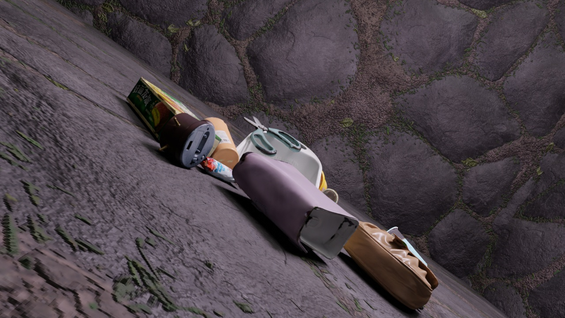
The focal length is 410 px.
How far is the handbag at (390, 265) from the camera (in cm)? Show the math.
Opposite edges: (356, 229), (430, 296)
Real span: about 20.2 cm
Span in the image = sqrt((430 - 356)^2 + (296 - 229)^2) = 100 px
Distance = focal length * real span / span in the image = 410 * 20.2 / 100 = 82.8 cm
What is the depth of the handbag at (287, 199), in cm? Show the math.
Opposite edges: (239, 159), (343, 246)
Real span: about 23.3 cm
Span in the image = sqrt((343 - 239)^2 + (246 - 159)^2) = 136 px
Distance = focal length * real span / span in the image = 410 * 23.3 / 136 = 70.2 cm
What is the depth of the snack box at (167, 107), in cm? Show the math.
Opposite edges: (129, 94), (213, 150)
Real span: about 20.9 cm
Span in the image = sqrt((213 - 129)^2 + (150 - 94)^2) = 101 px
Distance = focal length * real span / span in the image = 410 * 20.9 / 101 = 84.8 cm
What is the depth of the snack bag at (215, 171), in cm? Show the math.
Opposite edges: (201, 162), (235, 182)
Real span: about 7.3 cm
Span in the image = sqrt((235 - 201)^2 + (182 - 162)^2) = 39 px
Distance = focal length * real span / span in the image = 410 * 7.3 / 39 = 76.7 cm
